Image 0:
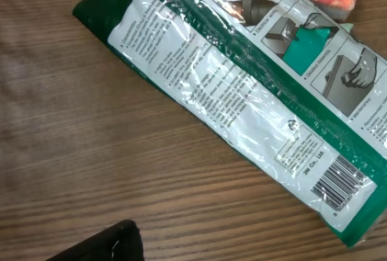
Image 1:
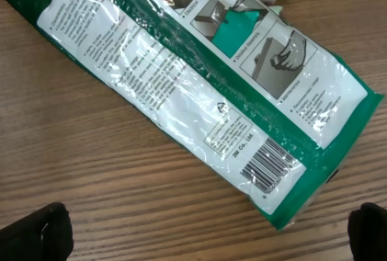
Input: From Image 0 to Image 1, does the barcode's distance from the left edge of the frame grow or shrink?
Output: shrink
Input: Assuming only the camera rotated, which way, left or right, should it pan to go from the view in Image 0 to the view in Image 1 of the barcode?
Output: right
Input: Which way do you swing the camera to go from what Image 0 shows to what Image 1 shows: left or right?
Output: right
